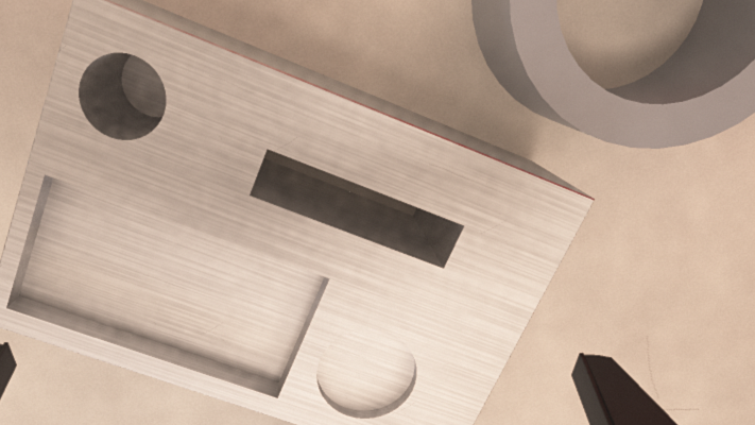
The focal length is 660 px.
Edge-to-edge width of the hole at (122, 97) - 2.6 centimetres
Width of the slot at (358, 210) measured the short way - 1.6 centimetres
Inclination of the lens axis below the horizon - 73 degrees
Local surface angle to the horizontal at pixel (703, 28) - 90 degrees
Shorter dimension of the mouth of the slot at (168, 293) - 4.8 centimetres
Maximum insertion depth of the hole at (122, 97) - 5.0 centimetres
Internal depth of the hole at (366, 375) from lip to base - 0.5 centimetres
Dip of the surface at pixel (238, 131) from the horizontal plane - 0 degrees
